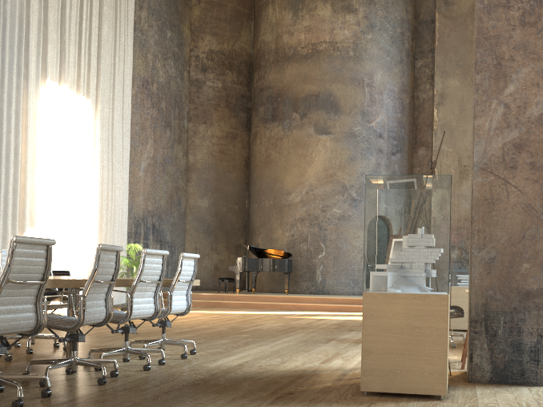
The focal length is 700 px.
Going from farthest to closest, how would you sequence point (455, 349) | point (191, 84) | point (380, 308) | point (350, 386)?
point (191, 84), point (455, 349), point (350, 386), point (380, 308)

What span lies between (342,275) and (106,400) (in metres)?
15.2

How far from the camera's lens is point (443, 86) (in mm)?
12690

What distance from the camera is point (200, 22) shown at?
21.6m

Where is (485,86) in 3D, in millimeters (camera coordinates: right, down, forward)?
(1735, -948, 5686)

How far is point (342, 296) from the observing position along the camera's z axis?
17.8 m

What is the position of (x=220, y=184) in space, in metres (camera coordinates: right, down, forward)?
(-1.50, -0.54, 21.38)

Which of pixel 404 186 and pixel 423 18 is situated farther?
pixel 404 186

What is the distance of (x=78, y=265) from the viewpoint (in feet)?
48.6

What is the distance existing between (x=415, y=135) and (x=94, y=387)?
57.1 feet

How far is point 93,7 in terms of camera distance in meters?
15.6

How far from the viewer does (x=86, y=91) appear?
50.4ft

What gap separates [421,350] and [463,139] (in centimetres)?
844

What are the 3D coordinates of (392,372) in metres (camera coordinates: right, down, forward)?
(0.84, 1.17, 4.74)

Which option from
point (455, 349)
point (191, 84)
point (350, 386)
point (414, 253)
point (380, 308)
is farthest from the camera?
point (414, 253)

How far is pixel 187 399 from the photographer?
4562 mm

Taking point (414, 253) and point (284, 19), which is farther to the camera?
point (414, 253)

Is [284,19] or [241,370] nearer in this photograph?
[241,370]

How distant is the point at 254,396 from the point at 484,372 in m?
1.96

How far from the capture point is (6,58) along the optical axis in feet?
41.8

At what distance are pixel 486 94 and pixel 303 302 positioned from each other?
39.7 feet

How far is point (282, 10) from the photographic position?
2085 cm

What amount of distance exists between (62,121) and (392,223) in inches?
1501
